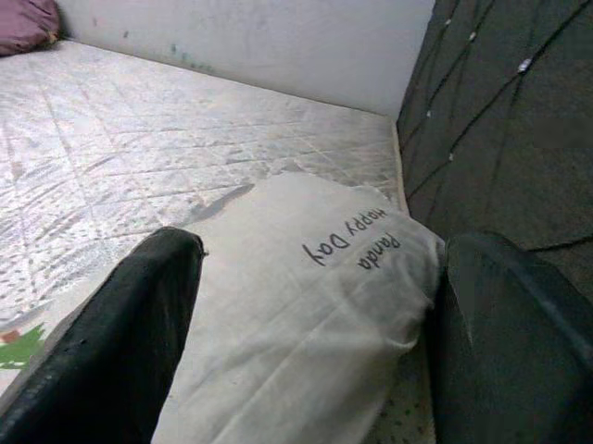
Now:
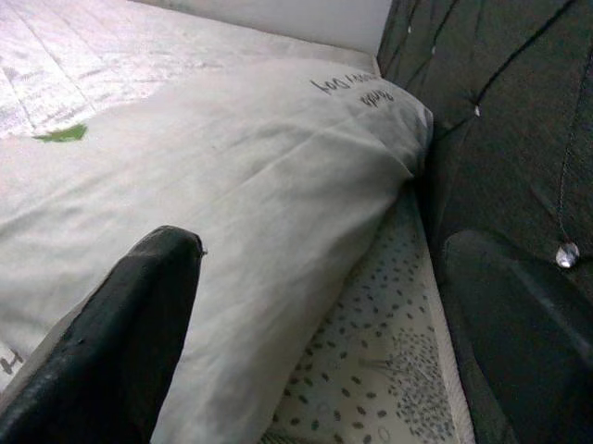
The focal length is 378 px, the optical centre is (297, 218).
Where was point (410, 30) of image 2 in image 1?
[429, 114]
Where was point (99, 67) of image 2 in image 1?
[108, 155]
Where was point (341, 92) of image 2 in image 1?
[337, 258]
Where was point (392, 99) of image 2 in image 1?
[398, 245]
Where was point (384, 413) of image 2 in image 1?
out of view
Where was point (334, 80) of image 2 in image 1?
[331, 236]
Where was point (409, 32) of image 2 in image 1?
[428, 117]
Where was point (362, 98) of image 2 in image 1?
[362, 260]
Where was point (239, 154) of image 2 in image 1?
[200, 401]
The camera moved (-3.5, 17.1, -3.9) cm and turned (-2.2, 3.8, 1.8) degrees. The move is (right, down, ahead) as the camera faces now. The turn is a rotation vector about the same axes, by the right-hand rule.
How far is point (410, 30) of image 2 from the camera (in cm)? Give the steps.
In image 1: (429, 114)
Lens distortion: small
Without the rotation = (429, 114) rotated by (2.2, -3.8, -1.8) degrees = (399, 97)
Parallax in y = 97 - 30 = 67 px
Pixels from centre = 97 - 218 = -121 px
Depth = (focal length * move down - pixels from centre * move ahead) / parallax = (378 * 17.1 - (-121) * (-3.9)) / 67 = (6463.8 - 471.9) / 67 = 5991.9 / 67 = 89.4 cm
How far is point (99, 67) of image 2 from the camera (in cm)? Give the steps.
In image 1: (108, 155)
Lens distortion: small
Without the rotation = (108, 155) rotated by (2.2, -3.8, -1.8) degrees = (72, 144)
Parallax in y = 144 - 67 = 77 px
Pixels from centre = 144 - 218 = -74 px
Depth = (focal length * move down - pixels from centre * move ahead) / parallax = (378 * 17.1 - (-74) * (-3.9)) / 77 = (6463.8 - 288.6) / 77 = 6175.2 / 77 = 80.2 cm
